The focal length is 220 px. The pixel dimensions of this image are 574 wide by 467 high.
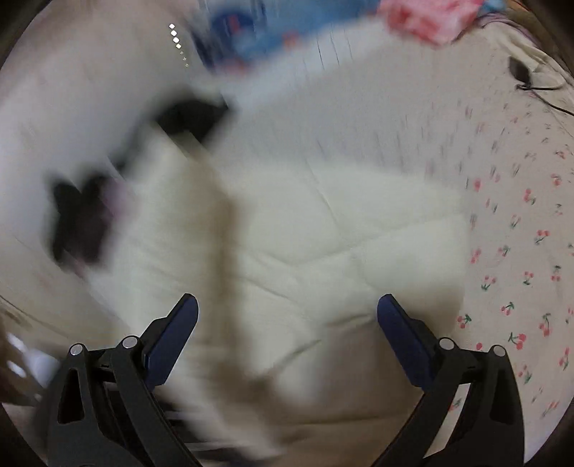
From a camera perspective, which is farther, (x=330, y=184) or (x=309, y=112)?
(x=309, y=112)

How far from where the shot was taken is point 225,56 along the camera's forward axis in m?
0.759

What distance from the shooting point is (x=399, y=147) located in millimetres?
231

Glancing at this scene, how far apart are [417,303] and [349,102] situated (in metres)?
0.355

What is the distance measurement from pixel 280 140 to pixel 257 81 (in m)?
0.452

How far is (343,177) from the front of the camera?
0.860 ft

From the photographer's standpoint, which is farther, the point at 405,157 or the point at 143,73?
the point at 143,73

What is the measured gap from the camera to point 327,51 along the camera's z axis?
1.613 feet

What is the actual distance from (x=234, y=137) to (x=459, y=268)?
59.0cm

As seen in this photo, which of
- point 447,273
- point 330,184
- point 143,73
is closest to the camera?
point 447,273

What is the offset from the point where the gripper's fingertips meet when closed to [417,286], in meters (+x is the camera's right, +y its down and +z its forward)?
(0.103, 0.005, 0.020)

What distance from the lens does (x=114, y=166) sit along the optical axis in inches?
29.68

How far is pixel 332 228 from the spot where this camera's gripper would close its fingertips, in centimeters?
12.2

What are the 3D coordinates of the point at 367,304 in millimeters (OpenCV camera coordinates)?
(68, 59, 168)

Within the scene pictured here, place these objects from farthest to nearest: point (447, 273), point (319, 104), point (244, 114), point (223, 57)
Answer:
point (223, 57) → point (244, 114) → point (319, 104) → point (447, 273)

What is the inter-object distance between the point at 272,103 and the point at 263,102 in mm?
57

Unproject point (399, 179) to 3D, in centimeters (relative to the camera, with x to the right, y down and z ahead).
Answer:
(12.3, -5.8, 21.0)

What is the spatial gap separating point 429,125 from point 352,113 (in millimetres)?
138

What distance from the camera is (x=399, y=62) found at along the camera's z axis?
0.322m

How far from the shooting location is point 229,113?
0.707 meters

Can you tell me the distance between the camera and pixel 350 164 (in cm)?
26.6

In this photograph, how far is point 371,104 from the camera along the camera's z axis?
0.304 m

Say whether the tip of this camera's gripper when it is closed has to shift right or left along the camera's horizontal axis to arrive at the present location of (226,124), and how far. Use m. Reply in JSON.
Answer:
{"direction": "left", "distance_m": 0.204}

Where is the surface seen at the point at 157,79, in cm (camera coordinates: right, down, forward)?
(-84.3, -101.8, 100.1)

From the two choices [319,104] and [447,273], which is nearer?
[447,273]

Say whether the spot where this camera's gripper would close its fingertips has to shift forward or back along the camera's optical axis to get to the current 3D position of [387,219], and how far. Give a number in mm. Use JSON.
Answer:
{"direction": "forward", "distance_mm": 69}
